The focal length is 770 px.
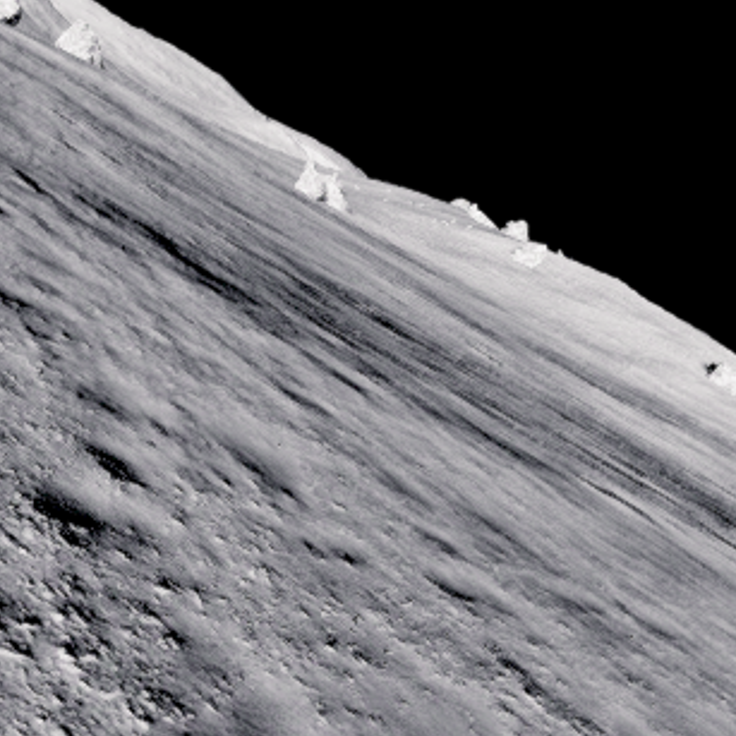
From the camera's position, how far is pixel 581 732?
6.65 m

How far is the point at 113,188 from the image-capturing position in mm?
19948

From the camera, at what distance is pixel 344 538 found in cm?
755

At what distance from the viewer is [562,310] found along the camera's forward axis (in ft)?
252

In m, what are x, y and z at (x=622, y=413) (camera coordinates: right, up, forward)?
(12.89, -2.22, 40.18)

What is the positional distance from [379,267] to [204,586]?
131 feet

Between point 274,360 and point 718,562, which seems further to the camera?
point 718,562

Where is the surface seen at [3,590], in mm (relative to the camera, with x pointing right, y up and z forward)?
(-2053, -1243, 4274)

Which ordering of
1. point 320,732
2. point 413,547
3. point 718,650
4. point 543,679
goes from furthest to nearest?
point 718,650
point 413,547
point 543,679
point 320,732

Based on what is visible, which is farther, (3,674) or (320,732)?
(320,732)

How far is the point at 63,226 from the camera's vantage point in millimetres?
12887

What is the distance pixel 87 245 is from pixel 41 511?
843 centimetres

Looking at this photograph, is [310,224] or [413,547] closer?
[413,547]

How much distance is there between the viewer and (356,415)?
39.5 ft

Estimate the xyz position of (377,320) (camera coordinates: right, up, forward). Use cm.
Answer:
(25, 157, 2428)

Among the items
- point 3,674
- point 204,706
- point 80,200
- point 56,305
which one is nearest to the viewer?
point 3,674

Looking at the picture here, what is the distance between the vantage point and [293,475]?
8.30 m

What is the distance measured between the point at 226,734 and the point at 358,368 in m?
11.5

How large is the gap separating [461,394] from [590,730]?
13.1 m

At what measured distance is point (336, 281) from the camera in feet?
92.3

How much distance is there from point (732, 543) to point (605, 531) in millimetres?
9066

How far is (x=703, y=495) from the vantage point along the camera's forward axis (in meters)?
28.2

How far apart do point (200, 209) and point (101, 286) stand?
15.8 meters
